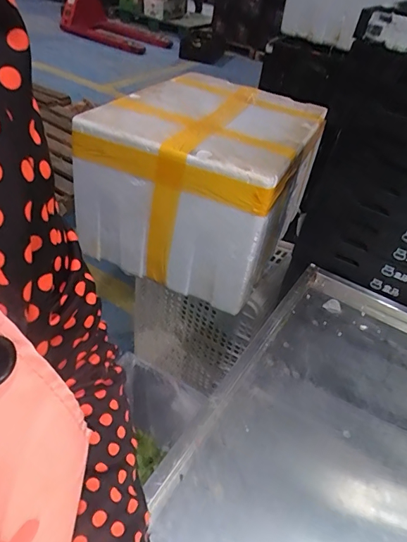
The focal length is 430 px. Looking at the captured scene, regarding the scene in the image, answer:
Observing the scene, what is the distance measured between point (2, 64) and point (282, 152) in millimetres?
775

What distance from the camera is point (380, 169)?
82.1 centimetres

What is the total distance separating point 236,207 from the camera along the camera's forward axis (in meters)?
0.825

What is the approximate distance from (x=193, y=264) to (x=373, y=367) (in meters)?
0.432

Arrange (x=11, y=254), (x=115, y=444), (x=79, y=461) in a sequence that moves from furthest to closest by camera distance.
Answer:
(x=115, y=444) → (x=79, y=461) → (x=11, y=254)

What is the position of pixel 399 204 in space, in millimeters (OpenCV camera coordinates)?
(335, -114, 726)

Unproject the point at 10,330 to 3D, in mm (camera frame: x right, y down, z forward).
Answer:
(-86, 26, 189)

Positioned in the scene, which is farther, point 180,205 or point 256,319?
point 256,319

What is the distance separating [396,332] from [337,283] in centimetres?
13.7

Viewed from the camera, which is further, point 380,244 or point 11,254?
point 380,244

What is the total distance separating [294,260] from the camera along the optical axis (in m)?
0.927

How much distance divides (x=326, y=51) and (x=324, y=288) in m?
1.303

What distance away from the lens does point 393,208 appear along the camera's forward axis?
2.421ft

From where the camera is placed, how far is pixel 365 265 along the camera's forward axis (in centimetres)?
78.2

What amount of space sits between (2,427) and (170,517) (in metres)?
0.356

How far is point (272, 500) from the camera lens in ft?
1.675

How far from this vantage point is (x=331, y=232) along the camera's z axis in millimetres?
846

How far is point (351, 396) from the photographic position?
638 mm

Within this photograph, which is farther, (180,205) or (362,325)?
(180,205)

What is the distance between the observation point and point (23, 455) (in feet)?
0.689

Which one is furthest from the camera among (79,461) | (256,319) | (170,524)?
(256,319)

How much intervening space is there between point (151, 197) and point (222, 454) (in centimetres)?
54.8

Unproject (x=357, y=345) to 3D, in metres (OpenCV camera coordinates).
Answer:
(0.264, 0.129, 0.730)
